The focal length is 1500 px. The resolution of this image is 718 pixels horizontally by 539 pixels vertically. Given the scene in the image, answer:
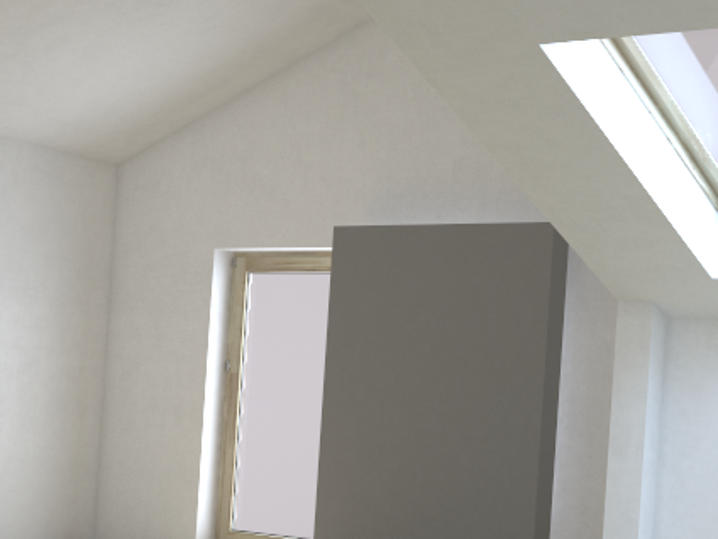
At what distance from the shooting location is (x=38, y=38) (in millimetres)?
9388

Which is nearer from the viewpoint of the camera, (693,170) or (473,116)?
(473,116)

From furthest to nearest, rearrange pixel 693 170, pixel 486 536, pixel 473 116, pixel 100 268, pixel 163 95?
pixel 100 268, pixel 163 95, pixel 486 536, pixel 693 170, pixel 473 116

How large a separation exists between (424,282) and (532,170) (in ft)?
8.60

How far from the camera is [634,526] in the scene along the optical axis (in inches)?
290

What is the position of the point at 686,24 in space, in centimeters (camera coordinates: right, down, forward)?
(116, -86, 534)

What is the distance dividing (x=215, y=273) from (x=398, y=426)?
2154 mm

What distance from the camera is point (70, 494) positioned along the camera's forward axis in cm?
1087

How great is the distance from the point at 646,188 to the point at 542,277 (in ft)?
7.36

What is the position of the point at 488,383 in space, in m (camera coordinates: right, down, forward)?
(0.76, 0.67, 8.80)

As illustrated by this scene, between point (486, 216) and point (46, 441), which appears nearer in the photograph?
point (486, 216)

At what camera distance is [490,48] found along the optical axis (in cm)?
587

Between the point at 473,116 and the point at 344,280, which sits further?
the point at 344,280

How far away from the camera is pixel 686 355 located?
24.6ft

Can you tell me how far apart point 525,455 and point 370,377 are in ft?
4.03

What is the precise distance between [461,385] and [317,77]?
2.54 meters

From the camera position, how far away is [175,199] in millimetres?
10937

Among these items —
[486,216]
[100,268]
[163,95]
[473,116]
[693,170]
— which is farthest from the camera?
[100,268]

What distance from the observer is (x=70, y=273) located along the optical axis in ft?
35.8

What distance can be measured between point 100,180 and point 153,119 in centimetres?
73

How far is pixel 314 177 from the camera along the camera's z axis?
10.2 meters

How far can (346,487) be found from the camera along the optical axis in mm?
9340

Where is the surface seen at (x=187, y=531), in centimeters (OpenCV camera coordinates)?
(-120, 183, 1052)
